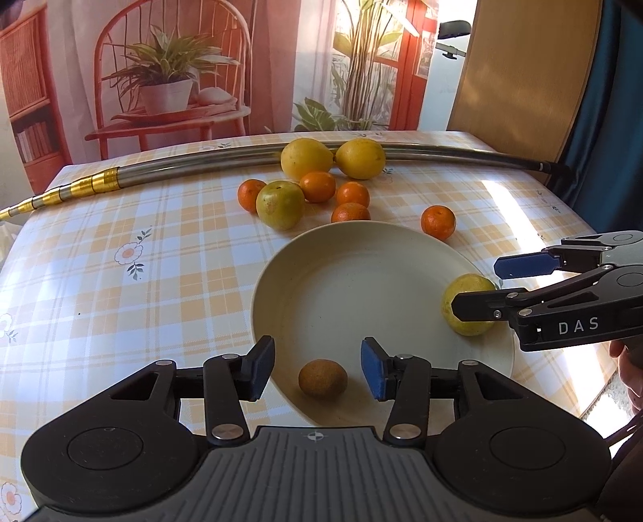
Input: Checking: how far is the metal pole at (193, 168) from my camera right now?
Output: 0.348 m
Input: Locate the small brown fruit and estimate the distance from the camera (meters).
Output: (323, 379), 0.160 m
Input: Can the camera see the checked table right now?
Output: yes
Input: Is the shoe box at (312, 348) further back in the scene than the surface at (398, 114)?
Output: I don't see a shoe box.
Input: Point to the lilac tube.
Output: I'd need a view that shows the lilac tube, and this one doesn't.
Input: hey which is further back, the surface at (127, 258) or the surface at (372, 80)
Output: the surface at (372, 80)
